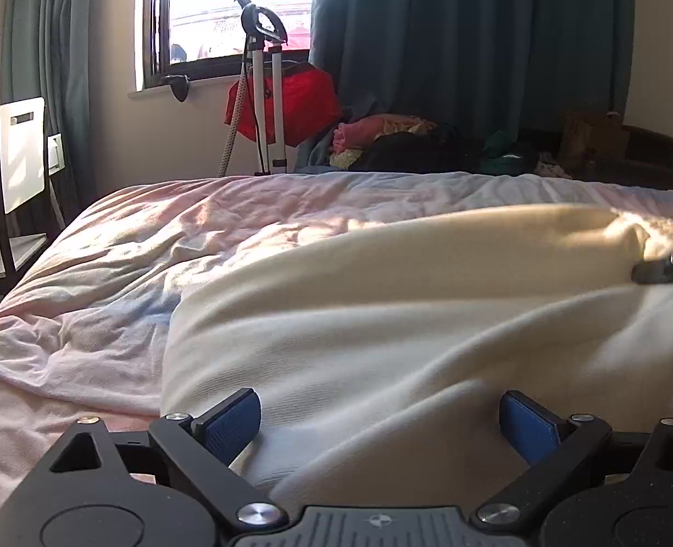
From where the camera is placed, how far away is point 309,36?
4.965 ft

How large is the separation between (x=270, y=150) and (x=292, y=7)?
0.802 meters

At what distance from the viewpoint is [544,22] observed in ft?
4.950

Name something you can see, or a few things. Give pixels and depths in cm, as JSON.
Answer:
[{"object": "pink bedsheet", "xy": [102, 254], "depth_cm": 45.9}]

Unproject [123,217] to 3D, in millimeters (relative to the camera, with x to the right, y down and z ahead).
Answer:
(-330, -88, 568)

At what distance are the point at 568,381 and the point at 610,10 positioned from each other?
2.333m

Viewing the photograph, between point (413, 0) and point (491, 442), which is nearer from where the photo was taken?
point (491, 442)

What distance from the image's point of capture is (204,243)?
0.491 m

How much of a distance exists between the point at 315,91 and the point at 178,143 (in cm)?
71.6

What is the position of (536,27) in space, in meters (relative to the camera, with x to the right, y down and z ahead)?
(0.908, -1.193, 1.524)

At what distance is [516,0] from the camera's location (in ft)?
4.763

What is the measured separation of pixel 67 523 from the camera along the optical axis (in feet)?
0.159

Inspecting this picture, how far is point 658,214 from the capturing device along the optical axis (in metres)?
0.578

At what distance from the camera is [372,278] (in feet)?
0.661

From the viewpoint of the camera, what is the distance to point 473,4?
1.479 metres

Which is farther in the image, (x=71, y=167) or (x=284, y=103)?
(x=71, y=167)

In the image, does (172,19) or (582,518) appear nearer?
(582,518)

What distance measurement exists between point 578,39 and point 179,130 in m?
1.962
